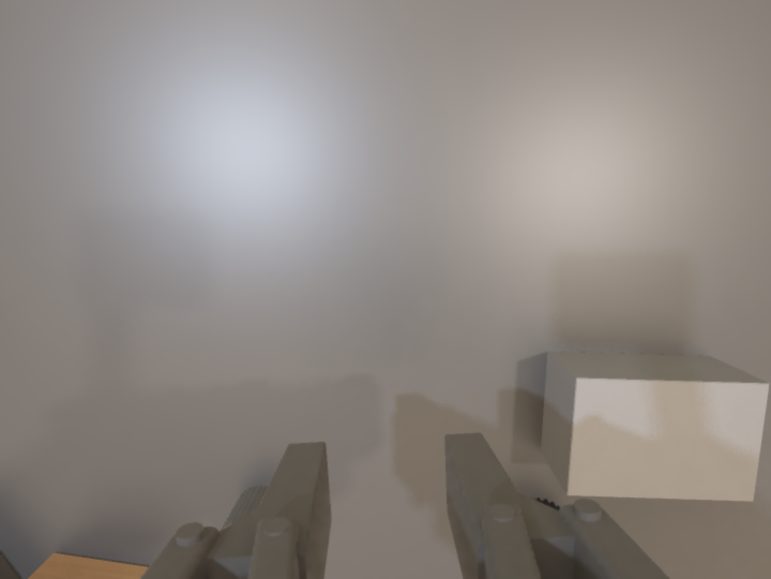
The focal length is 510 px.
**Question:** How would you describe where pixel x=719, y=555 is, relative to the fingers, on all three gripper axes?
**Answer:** It's 5.5 in to the right, 3.0 in down and 2.7 in forward.

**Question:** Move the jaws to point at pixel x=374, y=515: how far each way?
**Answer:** It needs 0.1 in to the left and 2.4 in down.

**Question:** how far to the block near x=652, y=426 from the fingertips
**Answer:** 3.9 in in a straight line.

